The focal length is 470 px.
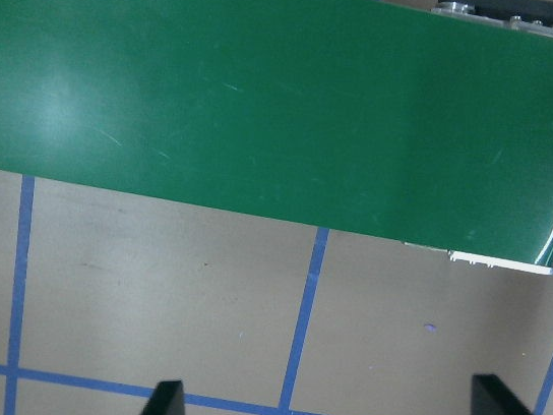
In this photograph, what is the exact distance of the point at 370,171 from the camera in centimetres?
31.5

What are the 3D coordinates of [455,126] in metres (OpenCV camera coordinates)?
(0.120, -0.054, 0.310)

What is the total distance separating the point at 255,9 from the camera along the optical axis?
0.966ft

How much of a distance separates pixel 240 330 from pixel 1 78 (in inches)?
10.30

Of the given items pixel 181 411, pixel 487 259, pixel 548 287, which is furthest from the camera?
pixel 548 287

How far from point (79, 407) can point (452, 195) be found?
14.59 inches

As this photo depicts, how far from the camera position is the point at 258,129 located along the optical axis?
0.31 m

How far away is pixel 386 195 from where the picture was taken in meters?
0.32

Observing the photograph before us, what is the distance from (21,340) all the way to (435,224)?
360 millimetres

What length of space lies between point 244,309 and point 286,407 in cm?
10.4

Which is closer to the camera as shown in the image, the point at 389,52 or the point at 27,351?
the point at 389,52

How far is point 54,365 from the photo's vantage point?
420mm

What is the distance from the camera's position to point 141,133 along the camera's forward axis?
0.31 meters

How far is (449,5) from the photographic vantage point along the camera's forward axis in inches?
12.56

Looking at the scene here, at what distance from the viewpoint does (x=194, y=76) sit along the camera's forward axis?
0.994 feet

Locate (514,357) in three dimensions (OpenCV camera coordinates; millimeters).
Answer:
(218, 137, 422)

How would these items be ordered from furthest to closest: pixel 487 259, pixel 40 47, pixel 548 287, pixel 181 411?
pixel 548 287 > pixel 487 259 > pixel 40 47 > pixel 181 411

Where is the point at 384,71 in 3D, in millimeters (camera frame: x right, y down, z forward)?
(70, -88, 302)

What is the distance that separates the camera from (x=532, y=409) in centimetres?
43.3

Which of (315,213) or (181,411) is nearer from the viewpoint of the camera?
(181,411)

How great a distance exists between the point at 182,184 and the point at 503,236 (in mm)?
225

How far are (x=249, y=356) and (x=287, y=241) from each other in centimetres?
11.2

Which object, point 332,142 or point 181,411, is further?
point 332,142
